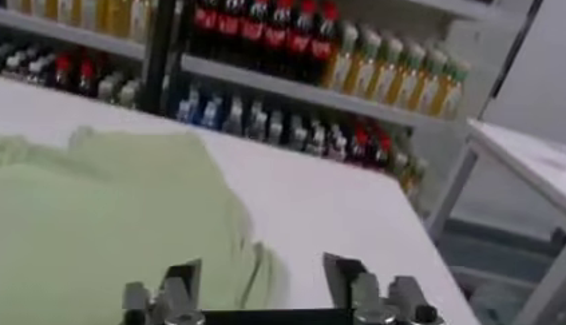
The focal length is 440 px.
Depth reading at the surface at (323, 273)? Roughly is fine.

44 centimetres

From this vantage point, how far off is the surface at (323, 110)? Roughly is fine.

166 centimetres

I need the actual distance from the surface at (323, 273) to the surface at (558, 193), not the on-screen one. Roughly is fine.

70 centimetres

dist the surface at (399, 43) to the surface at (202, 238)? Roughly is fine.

114 centimetres

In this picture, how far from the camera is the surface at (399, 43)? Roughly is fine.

138 centimetres

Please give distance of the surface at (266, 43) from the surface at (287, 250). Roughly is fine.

100 centimetres

